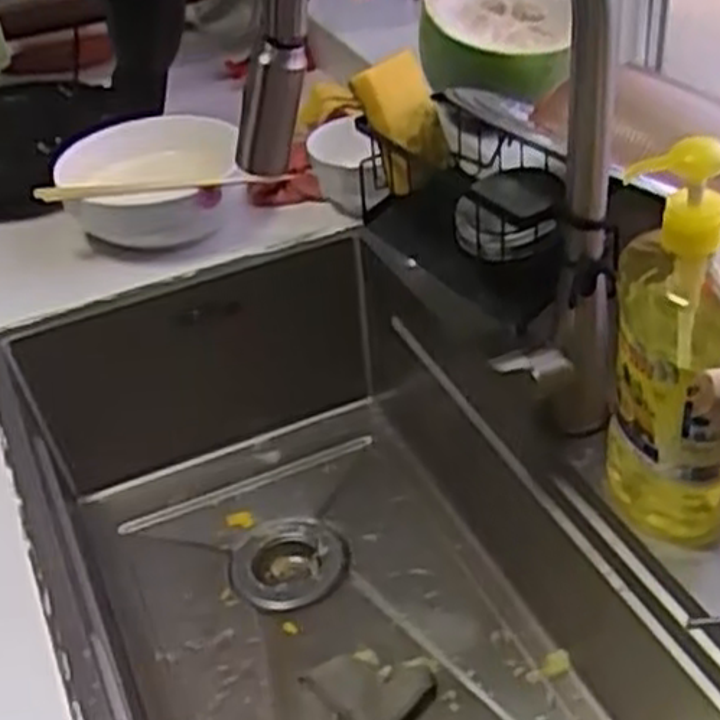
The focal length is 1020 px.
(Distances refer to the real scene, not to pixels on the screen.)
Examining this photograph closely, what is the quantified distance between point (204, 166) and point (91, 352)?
263 millimetres

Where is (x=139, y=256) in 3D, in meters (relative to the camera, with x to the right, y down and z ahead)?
(-0.229, -0.107, 1.078)

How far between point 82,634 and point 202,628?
0.253 meters

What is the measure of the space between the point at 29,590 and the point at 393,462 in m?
0.458

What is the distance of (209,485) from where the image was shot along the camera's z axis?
1.094m

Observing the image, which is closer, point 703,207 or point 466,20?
point 703,207

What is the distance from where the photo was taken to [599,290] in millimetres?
710

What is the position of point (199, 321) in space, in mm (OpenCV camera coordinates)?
(-160, -38, 1035)

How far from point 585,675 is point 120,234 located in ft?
2.068

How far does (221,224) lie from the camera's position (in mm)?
1066

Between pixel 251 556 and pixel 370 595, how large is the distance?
0.431 ft

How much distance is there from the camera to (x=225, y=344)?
3.509ft

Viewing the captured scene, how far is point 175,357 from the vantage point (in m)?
1.052

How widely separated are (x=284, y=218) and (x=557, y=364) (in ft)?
1.525

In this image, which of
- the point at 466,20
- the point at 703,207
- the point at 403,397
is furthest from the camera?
the point at 403,397

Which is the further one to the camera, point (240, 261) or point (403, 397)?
point (403, 397)

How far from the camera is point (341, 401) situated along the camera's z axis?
116.0 centimetres

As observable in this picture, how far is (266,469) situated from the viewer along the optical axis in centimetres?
111.3

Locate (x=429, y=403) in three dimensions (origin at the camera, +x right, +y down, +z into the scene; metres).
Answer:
(0.081, 0.051, 1.180)

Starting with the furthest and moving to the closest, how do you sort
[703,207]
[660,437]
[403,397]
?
[403,397] → [660,437] → [703,207]

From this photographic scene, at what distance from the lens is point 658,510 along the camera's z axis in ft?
2.267

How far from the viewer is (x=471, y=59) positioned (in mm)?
1000

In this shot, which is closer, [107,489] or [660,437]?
[660,437]
